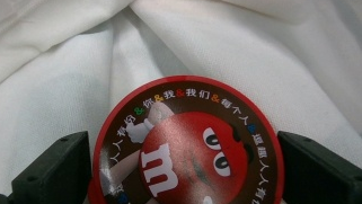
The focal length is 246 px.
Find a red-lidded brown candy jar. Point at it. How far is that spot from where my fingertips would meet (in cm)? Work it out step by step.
Where the fingertips would meet: at (180, 143), depth ≈ 11.2 cm
Red-lidded brown candy jar: at (187, 168), depth ≈ 7.8 cm
Ahead = object depth − fingertip depth = 7.8 − 11.2 = -3.4 cm
Right of the fingertips ≈ 0.0 cm
Down from the fingertips ≈ 0.6 cm
Total distance = √(ahead² + right² + down²) = √((-3.4)² + 0.0² + 0.6²) = 3.5 cm
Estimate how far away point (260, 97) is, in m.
0.11
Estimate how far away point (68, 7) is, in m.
0.15
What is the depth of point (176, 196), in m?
0.08
